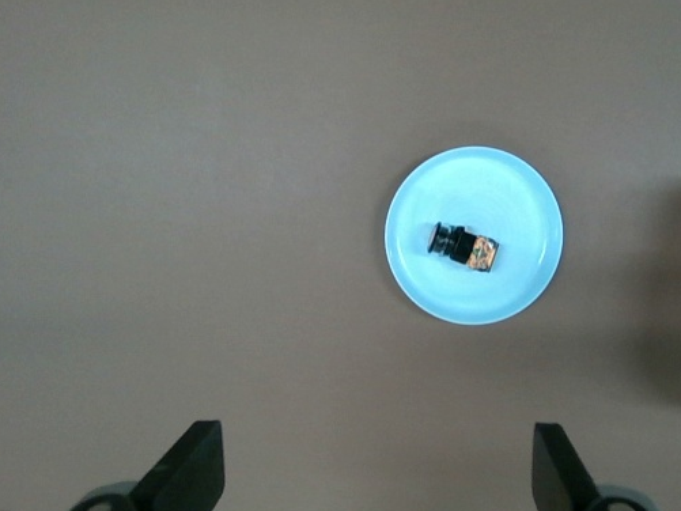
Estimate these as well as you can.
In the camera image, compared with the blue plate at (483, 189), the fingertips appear lower.
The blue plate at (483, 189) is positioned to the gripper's right.
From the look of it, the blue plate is 21.9 inches from the camera.
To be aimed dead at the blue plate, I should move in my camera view up.
